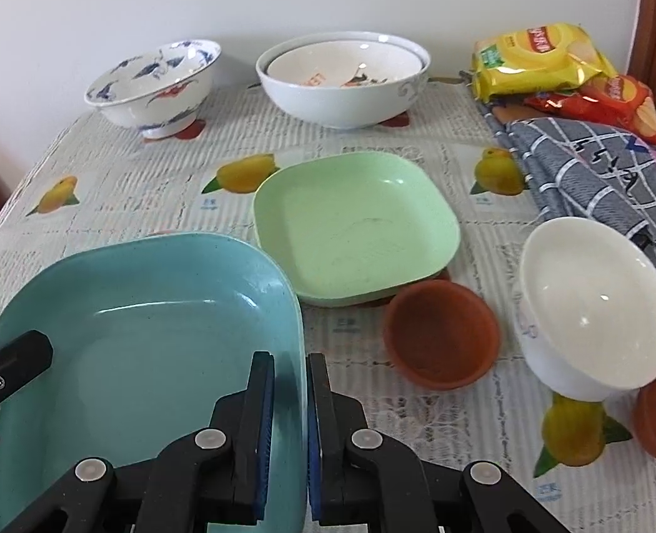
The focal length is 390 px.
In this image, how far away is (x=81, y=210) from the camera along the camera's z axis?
1.147 feet

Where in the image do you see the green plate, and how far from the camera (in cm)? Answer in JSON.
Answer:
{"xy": [356, 229], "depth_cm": 30.6}

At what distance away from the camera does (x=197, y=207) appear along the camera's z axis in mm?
333

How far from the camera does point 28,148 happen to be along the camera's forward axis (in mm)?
549

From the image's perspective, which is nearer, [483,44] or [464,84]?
[483,44]

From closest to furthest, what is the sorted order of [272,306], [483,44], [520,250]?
[272,306], [520,250], [483,44]

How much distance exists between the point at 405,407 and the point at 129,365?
0.508ft

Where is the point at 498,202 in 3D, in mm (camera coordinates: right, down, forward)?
(154, -57, 320)

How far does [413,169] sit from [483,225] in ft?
0.246

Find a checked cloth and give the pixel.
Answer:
(618, 191)

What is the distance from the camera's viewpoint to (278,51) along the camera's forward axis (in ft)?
1.393

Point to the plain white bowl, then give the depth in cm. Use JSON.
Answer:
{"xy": [596, 307], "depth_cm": 23.1}

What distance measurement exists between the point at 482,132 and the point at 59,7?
0.626 metres

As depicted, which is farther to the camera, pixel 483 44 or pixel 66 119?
pixel 66 119

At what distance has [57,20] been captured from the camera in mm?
394

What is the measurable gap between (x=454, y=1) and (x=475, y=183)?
0.995 ft

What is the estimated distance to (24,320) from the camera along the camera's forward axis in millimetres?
134

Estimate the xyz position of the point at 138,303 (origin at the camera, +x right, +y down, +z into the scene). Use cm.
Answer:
(-8.7, 1.7, 16.1)

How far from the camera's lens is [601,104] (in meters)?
0.352

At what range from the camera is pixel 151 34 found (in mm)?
443
